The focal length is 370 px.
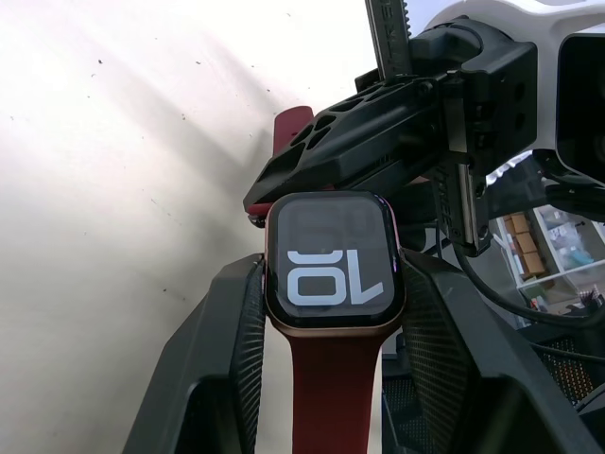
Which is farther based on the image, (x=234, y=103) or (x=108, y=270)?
(x=234, y=103)

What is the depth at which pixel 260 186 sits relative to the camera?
0.423 ft

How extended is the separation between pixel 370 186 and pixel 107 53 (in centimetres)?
13.8

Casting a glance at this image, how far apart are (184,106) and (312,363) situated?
0.150m

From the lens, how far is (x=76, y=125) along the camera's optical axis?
0.143 m

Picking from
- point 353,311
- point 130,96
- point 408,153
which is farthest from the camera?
point 130,96

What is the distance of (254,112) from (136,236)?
0.396 feet

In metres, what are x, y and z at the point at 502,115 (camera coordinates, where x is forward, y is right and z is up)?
(0.118, 0.065, 0.036)

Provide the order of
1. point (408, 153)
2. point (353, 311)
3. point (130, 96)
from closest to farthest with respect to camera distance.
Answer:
1. point (353, 311)
2. point (408, 153)
3. point (130, 96)

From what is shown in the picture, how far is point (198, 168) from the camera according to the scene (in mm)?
179

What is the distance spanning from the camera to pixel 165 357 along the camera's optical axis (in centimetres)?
6.4

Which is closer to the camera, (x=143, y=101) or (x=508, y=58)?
(x=508, y=58)

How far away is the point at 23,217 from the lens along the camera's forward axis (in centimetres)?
11.8

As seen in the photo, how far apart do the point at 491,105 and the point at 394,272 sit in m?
0.068

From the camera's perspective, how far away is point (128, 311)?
0.421 feet

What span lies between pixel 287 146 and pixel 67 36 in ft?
0.368

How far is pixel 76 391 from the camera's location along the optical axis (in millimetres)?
109

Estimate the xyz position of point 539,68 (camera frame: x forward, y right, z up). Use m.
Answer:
(0.118, 0.077, 0.051)

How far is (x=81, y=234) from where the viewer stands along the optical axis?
0.420 ft

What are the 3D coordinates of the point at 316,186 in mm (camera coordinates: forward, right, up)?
(110, 5, 12)

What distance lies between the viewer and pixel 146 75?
18.0 cm

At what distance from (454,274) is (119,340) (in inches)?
4.16

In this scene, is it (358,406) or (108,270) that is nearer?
(358,406)
